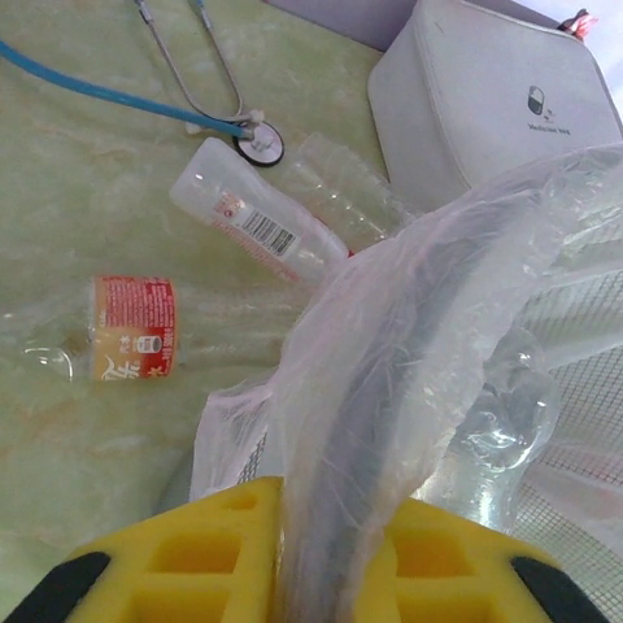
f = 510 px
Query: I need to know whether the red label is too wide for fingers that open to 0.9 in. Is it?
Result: Yes
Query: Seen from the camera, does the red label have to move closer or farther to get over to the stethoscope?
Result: Farther
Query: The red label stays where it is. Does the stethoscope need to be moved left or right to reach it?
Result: Left
